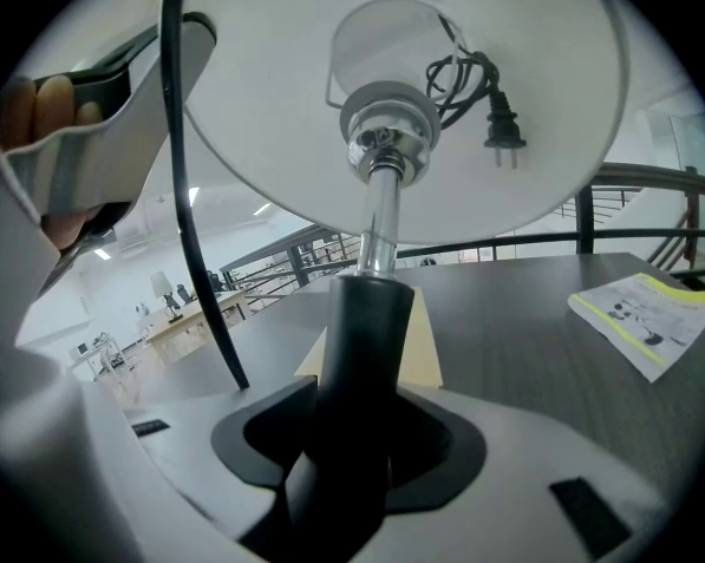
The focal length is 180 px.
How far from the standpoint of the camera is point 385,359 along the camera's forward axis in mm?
69

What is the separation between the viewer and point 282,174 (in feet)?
0.42

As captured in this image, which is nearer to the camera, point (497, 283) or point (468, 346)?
point (468, 346)

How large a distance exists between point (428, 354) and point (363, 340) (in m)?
0.13

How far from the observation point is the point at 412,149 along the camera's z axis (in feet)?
0.27

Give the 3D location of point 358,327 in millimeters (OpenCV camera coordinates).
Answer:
(2, 18, 69)

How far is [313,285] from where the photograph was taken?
2.617 ft

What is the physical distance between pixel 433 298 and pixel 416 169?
0.34m

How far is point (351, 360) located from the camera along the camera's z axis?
0.222ft

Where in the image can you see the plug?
(500, 126)

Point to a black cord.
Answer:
[187,220]

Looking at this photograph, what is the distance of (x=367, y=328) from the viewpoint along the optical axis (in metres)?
0.07

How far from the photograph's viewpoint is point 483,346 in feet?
0.67

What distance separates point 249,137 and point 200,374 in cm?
46.6

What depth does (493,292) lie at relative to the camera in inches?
12.61

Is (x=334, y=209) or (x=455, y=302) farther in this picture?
(x=455, y=302)

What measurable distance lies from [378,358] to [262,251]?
148.0 centimetres

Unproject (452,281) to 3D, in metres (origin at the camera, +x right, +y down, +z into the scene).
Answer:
(0.261, -0.001, 0.428)

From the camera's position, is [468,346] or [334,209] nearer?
[334,209]
